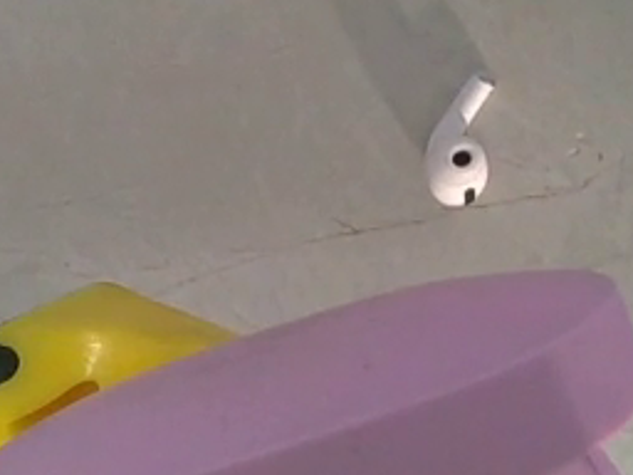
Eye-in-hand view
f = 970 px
From this vantage point, how far off is pixel column 139, row 278?
1: 29.3 centimetres 2: 15.6 centimetres
-> 1: 29.3 centimetres
Using depth, how far is pixel column 604, row 127 from the pink case at pixel column 305, row 421?
1: 30.9 centimetres 2: 51.0 centimetres 3: 18.7 centimetres 4: 84.4 centimetres
-> 3: 18.7 centimetres
Now find how far pixel column 134, row 119 is from pixel column 332, row 196.
1: 6.7 centimetres 2: 2.4 centimetres 3: 11.2 centimetres 4: 4.0 centimetres
-> 1: 6.7 centimetres
What depth would a depth sensor at the camera report for the pink case at pixel column 305, row 421?
1: 6.7 centimetres 2: 2.1 centimetres 3: 3.7 centimetres
-> 1: 6.7 centimetres
Which of pixel column 11, row 374 or pixel column 134, row 119 is the shorter distance from the camera?
1: pixel column 11, row 374 2: pixel column 134, row 119
-> 1: pixel column 11, row 374
What distance is pixel column 537, row 28 from the camera at?
1: 43.0 centimetres 2: 77.1 centimetres 3: 24.0 centimetres 4: 138.4 centimetres
-> 3: 24.0 centimetres
